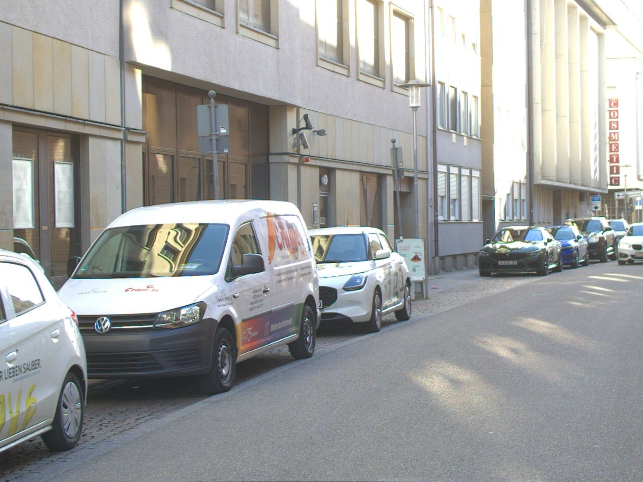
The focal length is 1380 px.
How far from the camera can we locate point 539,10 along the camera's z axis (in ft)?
178

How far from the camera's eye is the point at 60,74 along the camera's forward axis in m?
17.3

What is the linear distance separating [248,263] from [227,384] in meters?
1.25

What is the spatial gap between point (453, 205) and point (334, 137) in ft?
38.9

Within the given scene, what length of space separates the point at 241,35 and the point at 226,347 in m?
12.5

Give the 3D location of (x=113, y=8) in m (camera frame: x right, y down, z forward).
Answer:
(-2.90, -3.23, 19.16)

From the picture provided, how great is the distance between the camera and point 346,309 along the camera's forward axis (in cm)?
1850

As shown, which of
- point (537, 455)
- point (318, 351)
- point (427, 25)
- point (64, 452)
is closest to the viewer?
point (537, 455)

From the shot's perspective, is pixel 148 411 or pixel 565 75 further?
pixel 565 75

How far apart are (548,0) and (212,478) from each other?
160 ft

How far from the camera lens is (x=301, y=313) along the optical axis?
48.4 ft

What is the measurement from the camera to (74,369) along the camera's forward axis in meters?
9.42

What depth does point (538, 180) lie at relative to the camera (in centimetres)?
5378

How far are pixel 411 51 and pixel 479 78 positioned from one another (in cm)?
760

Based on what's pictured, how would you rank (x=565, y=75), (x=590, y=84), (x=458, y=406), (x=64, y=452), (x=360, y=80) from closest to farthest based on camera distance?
(x=64, y=452), (x=458, y=406), (x=360, y=80), (x=565, y=75), (x=590, y=84)

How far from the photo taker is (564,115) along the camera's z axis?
191ft

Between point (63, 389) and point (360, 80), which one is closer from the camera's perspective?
point (63, 389)

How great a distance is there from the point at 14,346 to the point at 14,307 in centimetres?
36

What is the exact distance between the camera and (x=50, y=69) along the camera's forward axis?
1706 cm

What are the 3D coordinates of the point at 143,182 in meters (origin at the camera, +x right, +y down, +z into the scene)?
(-2.63, -0.85, 20.33)

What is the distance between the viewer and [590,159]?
65.1 meters

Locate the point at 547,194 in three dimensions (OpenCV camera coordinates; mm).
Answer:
(9233, -1909, 56541)
